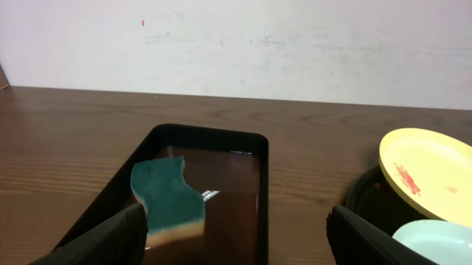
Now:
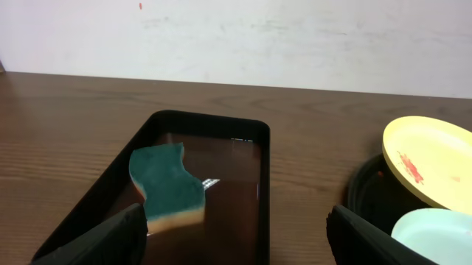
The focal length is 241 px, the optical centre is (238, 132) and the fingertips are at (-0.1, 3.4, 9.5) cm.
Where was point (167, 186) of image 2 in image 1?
[168, 199]
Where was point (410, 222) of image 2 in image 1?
[408, 233]
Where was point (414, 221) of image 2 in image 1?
[412, 232]
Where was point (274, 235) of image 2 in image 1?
[273, 247]
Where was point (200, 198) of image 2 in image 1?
[200, 210]
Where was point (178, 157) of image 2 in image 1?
[179, 170]
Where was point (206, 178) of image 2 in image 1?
[206, 190]
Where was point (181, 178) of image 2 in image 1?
[181, 191]
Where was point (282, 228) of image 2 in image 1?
[280, 241]
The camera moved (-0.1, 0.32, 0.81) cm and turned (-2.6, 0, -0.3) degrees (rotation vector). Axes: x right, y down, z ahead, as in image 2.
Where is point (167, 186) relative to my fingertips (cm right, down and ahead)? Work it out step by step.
Same point in image 1: (168, 199)
Lens distortion: small
Corrected for the turn = (168, 199) rotated by (2.6, 0, 0.3) degrees = (168, 187)
Parallax in x = 168 − 167 = 1 px, too small to triangulate
Depth ≈ 27.1 cm
Right of the camera = (x − centre x) × depth ÷ focal length = (167 − 238) × 27.1 ÷ 241 = -8.0 cm
Down from the camera = (y − centre y) × depth ÷ focal length = (186 − 132) × 27.1 ÷ 241 = 6.1 cm
Offset = (right, down, depth) − fingertips = (-8.0, 6.1, 27.1) − (-0.1, 3.4, 9.5) = (-7.9, 2.7, 17.6) cm
Between the fingers? no
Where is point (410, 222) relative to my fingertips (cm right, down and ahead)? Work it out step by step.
Same point in image 1: (408, 233)
Lens distortion: small
Corrected for the turn = (408, 233) rotated by (2.6, 0, 0.3) degrees = (404, 221)
Parallax in x = 404 − 410 = -6 px, too small to triangulate
Depth ≈ 26.2 cm
Right of the camera ≈ 19.0 cm
Down from the camera ≈ 9.9 cm
Offset = (right, down, depth) − fingertips = (19.0, 9.9, 26.2) − (-0.1, 3.4, 9.5) = (19.1, 6.5, 16.7) cm
Between the fingers? no
